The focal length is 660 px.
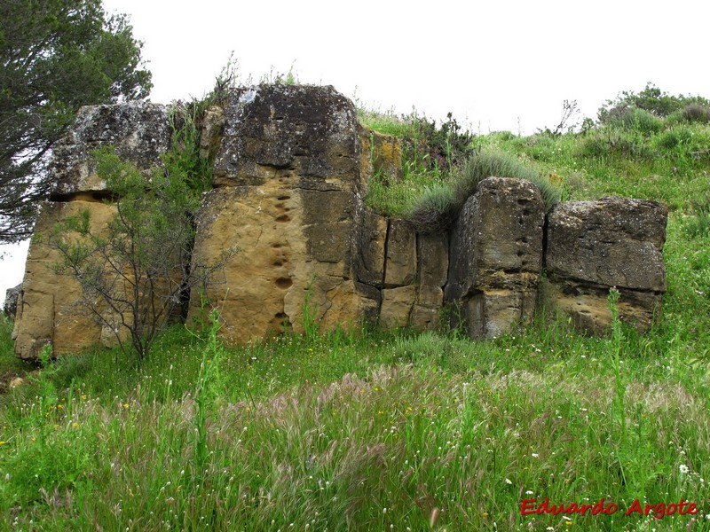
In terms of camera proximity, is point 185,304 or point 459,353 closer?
point 459,353

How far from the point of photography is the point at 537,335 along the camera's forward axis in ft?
23.1

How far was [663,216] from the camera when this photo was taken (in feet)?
24.8

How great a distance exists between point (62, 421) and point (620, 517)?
347 centimetres

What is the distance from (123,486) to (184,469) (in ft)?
0.90

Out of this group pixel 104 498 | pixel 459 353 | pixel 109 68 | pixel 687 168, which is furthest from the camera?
pixel 109 68

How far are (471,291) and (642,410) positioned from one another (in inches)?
133

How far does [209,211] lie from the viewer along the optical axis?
7.59 metres

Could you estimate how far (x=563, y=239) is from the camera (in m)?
7.54

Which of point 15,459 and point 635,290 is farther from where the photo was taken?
point 635,290

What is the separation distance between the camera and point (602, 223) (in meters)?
7.53

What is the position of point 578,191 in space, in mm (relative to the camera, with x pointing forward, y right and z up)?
(10461, 3550, 1193)

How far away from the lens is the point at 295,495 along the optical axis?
3.06m

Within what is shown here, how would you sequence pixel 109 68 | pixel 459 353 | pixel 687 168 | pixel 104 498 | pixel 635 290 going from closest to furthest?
1. pixel 104 498
2. pixel 459 353
3. pixel 635 290
4. pixel 687 168
5. pixel 109 68

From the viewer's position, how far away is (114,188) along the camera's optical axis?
6.71 m

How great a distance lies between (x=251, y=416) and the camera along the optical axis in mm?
3986

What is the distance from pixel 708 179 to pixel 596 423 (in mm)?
9536

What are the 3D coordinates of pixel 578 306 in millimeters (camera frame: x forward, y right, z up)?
(7453, 2529, -458)

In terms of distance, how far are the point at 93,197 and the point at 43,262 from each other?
3.27 ft

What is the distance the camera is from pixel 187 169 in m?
8.27

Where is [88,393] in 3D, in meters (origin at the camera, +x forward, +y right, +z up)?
(5.75, -2.33, -1.11)

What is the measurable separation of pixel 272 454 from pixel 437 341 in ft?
11.3
